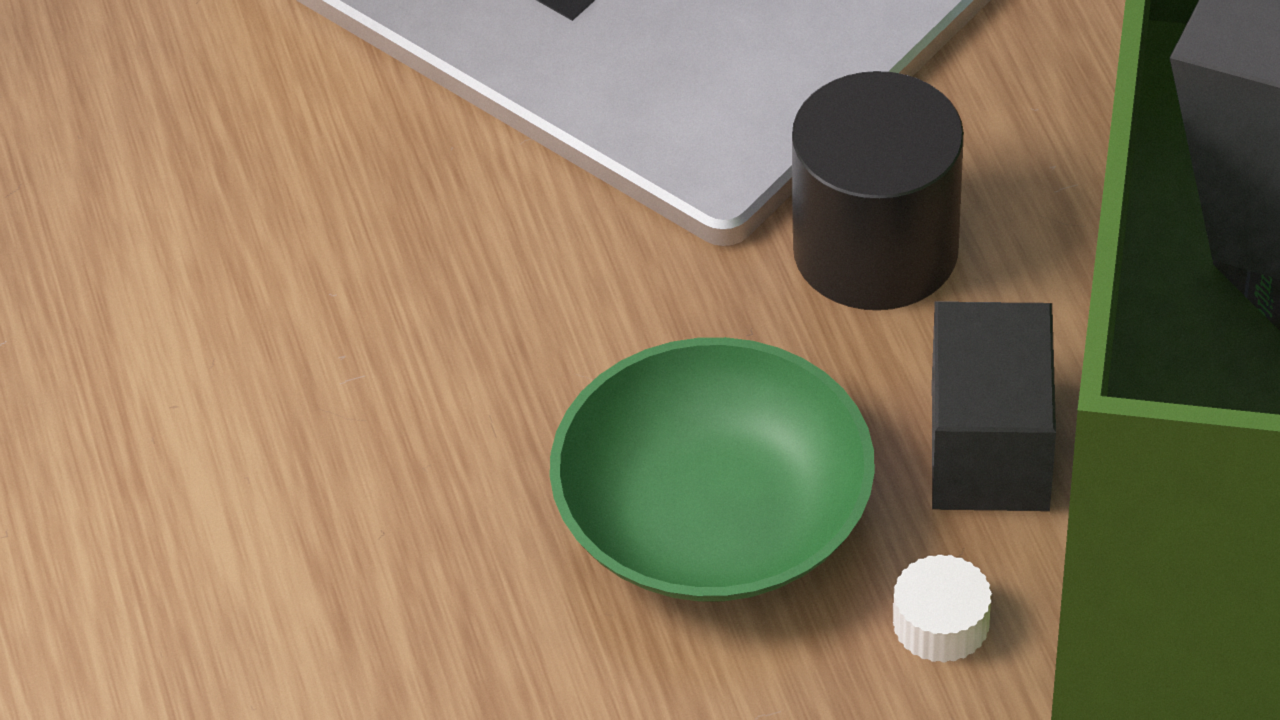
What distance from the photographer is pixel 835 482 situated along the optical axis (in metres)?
1.101

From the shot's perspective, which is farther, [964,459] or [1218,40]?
[964,459]

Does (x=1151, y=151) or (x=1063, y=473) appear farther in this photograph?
(x=1151, y=151)

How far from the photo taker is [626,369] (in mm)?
1115

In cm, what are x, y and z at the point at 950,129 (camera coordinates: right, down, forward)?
(9.3, -6.9, 113.0)

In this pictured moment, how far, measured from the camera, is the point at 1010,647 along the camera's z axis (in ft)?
3.529

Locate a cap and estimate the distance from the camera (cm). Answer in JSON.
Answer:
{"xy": [942, 608], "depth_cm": 106.8}

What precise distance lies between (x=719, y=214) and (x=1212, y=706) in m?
0.249

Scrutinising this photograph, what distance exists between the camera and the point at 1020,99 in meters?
1.208

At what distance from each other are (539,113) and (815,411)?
5.93 inches

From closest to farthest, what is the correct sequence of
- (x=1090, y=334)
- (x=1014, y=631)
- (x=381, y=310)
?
(x=1090, y=334), (x=1014, y=631), (x=381, y=310)

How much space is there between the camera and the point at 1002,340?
1.096 meters

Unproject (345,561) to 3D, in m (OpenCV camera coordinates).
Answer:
(-0.086, 0.059, 1.104)

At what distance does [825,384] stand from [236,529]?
17.9cm

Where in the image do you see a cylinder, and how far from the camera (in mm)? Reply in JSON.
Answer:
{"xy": [876, 189], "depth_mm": 1116}

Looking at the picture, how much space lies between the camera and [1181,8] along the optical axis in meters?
1.218

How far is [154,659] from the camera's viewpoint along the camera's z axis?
1.084 metres

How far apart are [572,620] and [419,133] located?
0.649 feet

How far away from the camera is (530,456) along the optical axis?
1.125 meters
